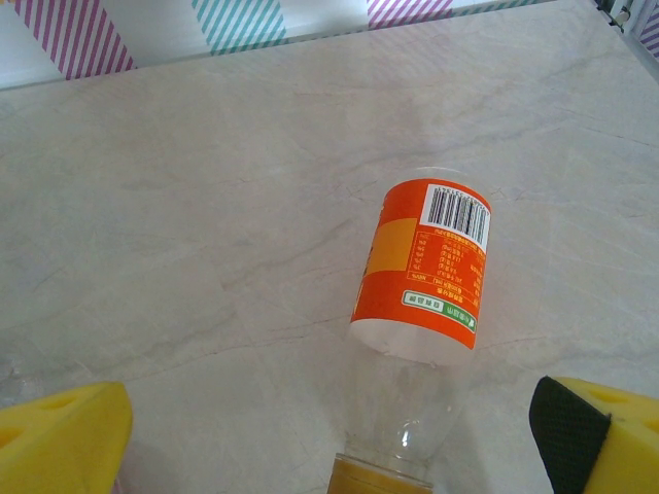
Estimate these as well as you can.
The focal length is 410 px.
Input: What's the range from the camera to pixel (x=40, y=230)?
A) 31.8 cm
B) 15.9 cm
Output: A) 31.8 cm
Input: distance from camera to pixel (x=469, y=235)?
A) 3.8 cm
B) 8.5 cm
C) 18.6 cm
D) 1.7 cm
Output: C) 18.6 cm
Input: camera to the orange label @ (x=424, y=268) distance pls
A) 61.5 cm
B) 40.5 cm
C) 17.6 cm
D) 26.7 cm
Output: C) 17.6 cm
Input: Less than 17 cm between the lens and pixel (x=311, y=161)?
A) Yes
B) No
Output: B) No
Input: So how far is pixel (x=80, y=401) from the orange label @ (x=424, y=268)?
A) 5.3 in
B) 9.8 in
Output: A) 5.3 in
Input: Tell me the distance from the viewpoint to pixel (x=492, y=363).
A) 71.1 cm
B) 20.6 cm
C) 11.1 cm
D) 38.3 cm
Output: B) 20.6 cm
